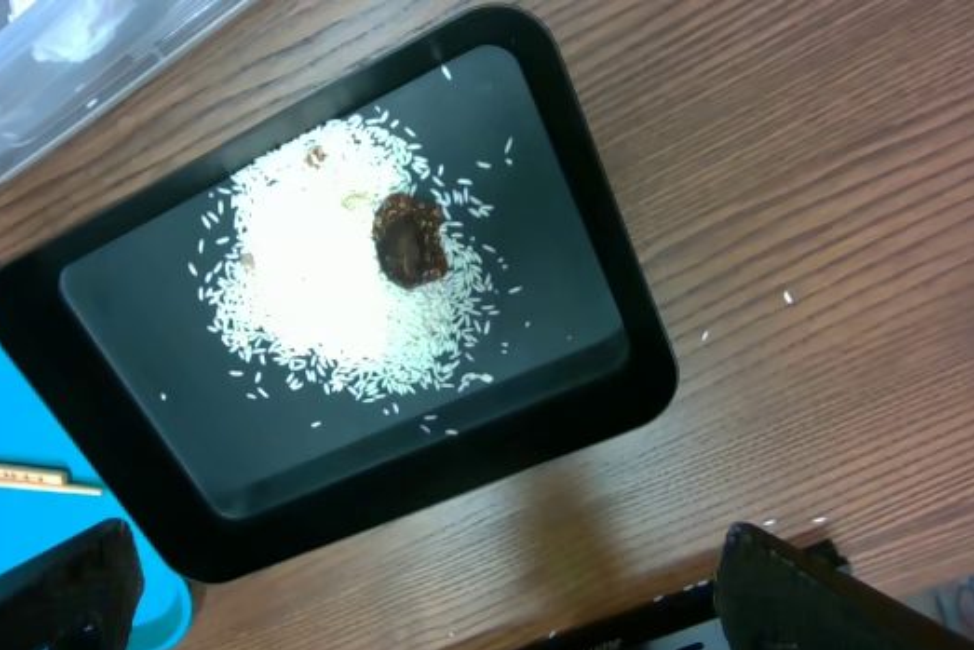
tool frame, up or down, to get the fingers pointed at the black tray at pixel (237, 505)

down

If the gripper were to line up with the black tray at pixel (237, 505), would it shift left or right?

left

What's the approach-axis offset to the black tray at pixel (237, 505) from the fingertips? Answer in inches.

about 7.9 in

